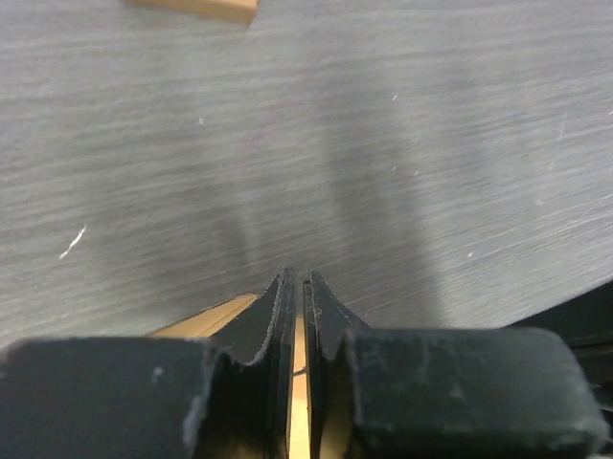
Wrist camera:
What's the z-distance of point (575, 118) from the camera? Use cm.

37.1

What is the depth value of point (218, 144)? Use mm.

258

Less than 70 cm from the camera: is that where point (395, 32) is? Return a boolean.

true

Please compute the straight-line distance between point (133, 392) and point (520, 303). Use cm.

39.5

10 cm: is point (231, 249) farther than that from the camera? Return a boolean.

true

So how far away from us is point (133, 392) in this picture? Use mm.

31

